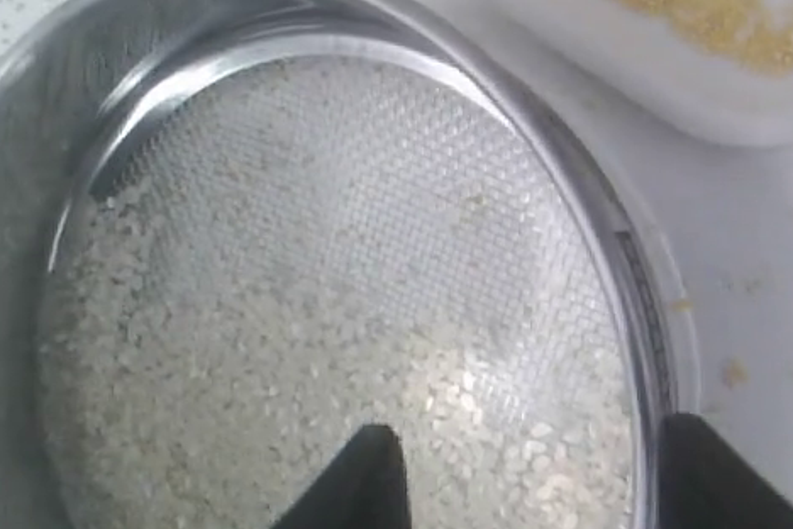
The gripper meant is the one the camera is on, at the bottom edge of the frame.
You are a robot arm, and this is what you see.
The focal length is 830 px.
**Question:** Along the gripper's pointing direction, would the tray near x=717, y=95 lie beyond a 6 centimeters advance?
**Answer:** Yes

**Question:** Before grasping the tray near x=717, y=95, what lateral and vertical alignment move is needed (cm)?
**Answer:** Right: 4.6 centimeters, up: 4.9 centimeters

